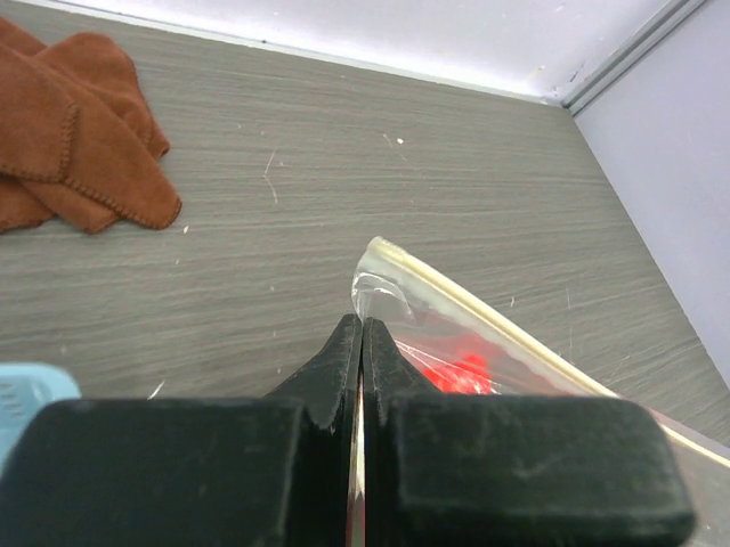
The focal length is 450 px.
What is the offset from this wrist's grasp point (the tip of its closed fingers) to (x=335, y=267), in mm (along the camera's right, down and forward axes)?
(-23, -24, 226)

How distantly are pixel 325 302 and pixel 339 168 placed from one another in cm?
14.5

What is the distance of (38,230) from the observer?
0.920ft

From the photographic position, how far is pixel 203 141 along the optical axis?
0.37 metres

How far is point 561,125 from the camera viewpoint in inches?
27.56

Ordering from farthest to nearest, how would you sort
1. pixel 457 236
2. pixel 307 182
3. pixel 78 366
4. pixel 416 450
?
pixel 457 236 → pixel 307 182 → pixel 78 366 → pixel 416 450

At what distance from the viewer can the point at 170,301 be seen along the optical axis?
0.30m

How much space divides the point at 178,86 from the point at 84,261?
185mm

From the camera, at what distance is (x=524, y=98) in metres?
0.69

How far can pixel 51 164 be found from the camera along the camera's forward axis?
265mm

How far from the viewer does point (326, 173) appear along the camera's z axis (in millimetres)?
419

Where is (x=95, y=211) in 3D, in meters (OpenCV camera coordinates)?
(-0.174, -0.041, 0.286)

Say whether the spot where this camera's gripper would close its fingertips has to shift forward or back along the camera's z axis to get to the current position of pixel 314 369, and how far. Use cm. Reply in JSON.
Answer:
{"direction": "back", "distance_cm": 5.3}

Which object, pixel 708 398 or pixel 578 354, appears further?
pixel 708 398

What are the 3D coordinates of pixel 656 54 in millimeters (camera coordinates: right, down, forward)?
(437, -333, 665)

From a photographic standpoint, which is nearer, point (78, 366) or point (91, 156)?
point (78, 366)

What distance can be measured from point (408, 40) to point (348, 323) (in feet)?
1.68

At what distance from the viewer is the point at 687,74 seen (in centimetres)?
63.4

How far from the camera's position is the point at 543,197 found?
577mm

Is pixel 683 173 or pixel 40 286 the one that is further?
pixel 683 173

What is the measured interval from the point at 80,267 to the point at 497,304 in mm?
356

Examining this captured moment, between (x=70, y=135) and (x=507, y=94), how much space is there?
0.59 metres

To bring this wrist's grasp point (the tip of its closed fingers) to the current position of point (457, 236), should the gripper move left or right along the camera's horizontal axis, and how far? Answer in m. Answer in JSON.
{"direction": "right", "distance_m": 0.098}

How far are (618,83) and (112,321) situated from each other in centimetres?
79.0

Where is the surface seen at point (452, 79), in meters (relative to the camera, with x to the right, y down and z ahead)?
(0.118, -0.268, 0.608)

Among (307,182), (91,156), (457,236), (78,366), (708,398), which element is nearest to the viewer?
(78,366)

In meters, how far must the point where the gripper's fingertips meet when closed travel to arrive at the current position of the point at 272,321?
0.19
